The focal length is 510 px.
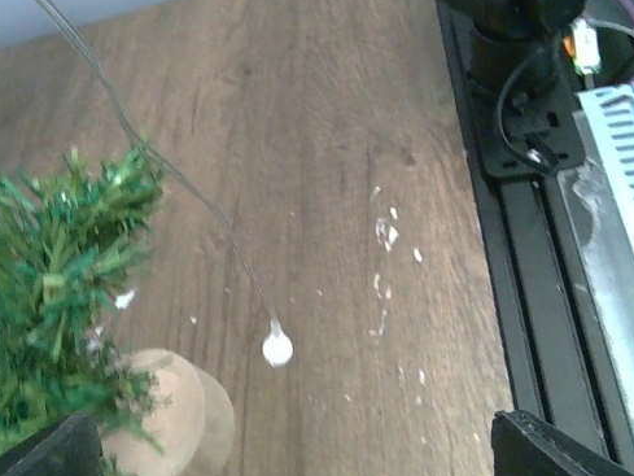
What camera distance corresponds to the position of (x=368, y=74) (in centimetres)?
49.0

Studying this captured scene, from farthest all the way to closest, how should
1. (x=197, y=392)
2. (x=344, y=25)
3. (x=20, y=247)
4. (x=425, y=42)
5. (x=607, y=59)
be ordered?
(x=344, y=25)
(x=425, y=42)
(x=607, y=59)
(x=197, y=392)
(x=20, y=247)

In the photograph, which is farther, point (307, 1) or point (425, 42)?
point (307, 1)

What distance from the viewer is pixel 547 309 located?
341 millimetres

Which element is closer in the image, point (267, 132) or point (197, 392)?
point (197, 392)

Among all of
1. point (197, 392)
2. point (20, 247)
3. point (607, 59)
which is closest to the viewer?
point (20, 247)

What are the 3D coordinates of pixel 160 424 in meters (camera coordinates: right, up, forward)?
(-0.097, -0.115, 0.304)

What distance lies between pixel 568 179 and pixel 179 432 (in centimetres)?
32.3

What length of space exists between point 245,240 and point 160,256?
3.16 inches

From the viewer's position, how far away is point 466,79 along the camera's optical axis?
1.458 feet

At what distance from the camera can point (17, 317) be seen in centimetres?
16.6

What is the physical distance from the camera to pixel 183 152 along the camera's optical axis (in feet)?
1.635

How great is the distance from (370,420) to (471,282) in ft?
0.394

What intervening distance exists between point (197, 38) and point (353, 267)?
359 mm

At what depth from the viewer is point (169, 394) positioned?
0.311 metres

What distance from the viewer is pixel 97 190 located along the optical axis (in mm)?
179

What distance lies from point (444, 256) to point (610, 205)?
11.8cm

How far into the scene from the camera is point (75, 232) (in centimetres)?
17.1

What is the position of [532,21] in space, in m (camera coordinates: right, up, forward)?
(0.133, 0.134, 0.326)

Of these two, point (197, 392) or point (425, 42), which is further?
point (425, 42)

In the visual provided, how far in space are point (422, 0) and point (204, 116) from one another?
248mm

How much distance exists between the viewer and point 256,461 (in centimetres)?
33.5

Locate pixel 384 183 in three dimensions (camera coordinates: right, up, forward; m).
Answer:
(0.055, 0.044, 0.423)
